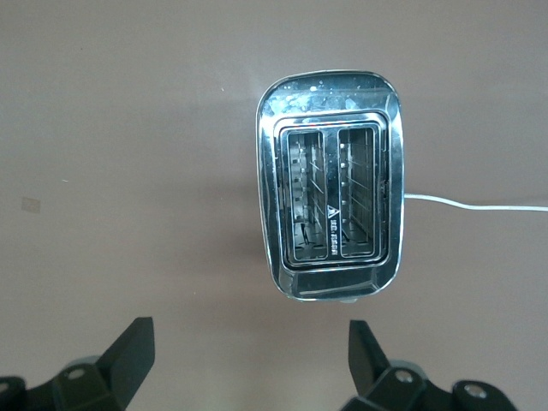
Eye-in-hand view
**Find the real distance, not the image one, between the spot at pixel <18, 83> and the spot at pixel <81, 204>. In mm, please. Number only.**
202

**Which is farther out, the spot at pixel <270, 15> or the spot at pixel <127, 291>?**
spot at pixel <127, 291>

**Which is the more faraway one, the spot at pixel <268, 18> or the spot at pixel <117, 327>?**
spot at pixel <117, 327>

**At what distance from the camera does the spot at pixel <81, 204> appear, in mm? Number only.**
540

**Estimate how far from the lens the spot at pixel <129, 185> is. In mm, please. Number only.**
534

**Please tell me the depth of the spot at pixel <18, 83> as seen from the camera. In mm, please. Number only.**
501

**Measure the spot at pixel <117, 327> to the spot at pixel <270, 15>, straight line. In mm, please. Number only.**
576

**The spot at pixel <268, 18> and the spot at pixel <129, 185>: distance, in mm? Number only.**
336

